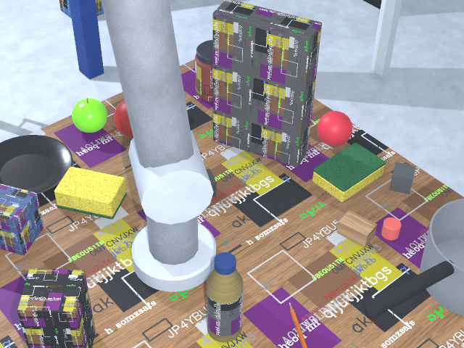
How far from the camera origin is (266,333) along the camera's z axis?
1.13 metres

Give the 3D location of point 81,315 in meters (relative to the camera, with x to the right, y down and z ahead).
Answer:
(-0.202, 0.189, 1.020)

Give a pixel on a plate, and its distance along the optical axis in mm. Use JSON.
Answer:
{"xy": [33, 162], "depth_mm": 1393}

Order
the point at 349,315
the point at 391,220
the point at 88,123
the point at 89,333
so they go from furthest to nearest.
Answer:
the point at 88,123
the point at 391,220
the point at 349,315
the point at 89,333

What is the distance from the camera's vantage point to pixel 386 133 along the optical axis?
2.46 m

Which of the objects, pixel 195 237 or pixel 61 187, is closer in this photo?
pixel 195 237

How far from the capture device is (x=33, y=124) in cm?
247.1

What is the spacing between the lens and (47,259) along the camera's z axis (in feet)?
4.03

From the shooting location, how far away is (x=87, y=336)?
3.492ft

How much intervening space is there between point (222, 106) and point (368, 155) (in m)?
0.28

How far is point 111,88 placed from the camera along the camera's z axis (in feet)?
8.60

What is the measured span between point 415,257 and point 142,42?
1.991 ft

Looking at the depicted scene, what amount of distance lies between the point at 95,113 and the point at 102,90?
121.1cm

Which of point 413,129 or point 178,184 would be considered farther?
point 413,129

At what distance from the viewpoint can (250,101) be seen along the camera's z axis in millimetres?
1349

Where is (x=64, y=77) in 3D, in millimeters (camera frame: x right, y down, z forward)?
(-586, -339, 2666)

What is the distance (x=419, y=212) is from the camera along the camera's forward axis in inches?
51.90

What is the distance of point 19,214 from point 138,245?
190 millimetres
